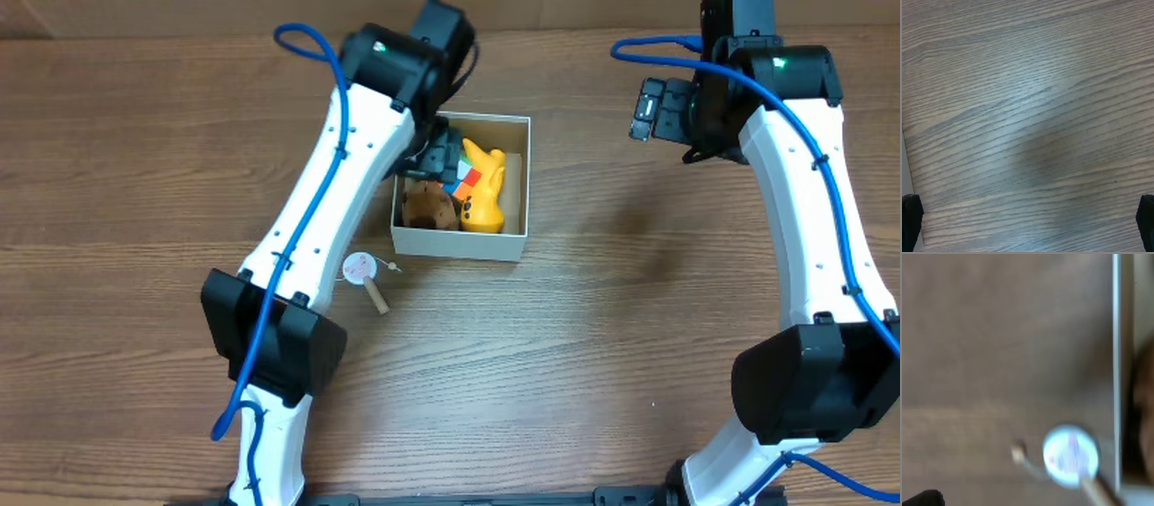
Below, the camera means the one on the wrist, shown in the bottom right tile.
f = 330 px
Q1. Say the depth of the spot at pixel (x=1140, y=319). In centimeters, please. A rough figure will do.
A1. approx. 25 cm

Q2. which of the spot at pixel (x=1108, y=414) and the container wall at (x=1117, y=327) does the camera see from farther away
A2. the spot at pixel (x=1108, y=414)

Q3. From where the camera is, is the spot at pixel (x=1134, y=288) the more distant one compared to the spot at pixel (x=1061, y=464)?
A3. no

